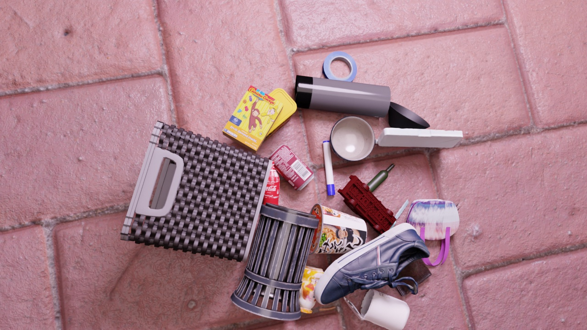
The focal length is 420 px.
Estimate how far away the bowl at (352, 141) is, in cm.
108.7
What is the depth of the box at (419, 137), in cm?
106.5
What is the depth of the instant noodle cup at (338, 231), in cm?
102.8
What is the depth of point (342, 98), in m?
1.048
